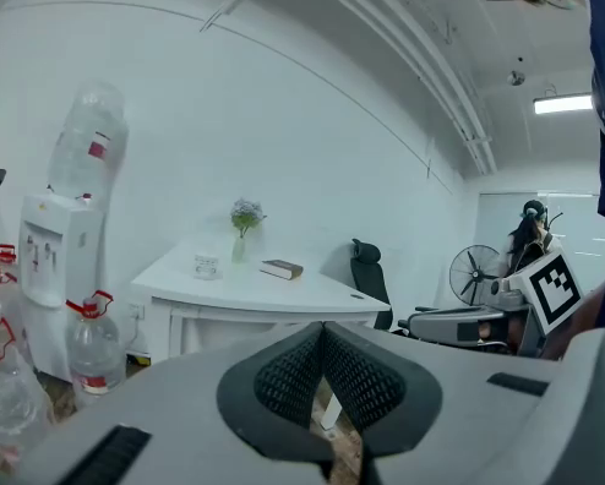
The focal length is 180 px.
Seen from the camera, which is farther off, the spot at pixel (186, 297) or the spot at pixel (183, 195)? The spot at pixel (183, 195)
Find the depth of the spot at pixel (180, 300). 41.9cm
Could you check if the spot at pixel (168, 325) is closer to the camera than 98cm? Yes
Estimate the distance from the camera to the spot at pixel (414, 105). 169.1cm
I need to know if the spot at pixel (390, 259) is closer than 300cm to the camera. Yes
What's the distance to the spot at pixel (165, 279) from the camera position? 45.4cm
